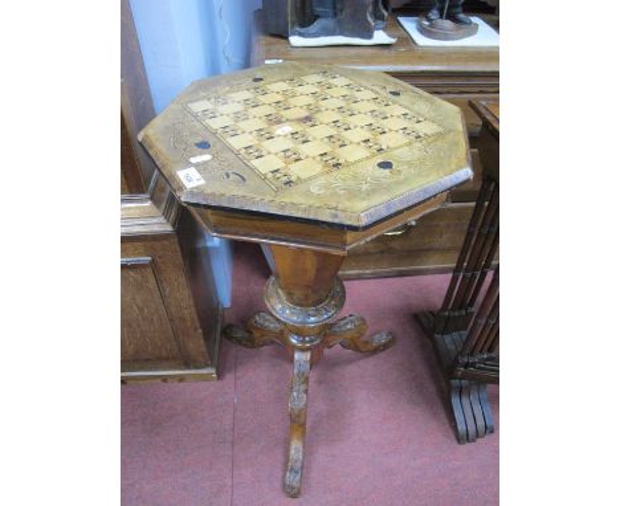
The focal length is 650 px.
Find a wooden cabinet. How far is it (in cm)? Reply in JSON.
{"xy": [427, 77], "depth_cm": 156.4}
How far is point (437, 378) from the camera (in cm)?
176.9
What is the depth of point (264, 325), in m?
1.744
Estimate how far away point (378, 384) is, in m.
1.746
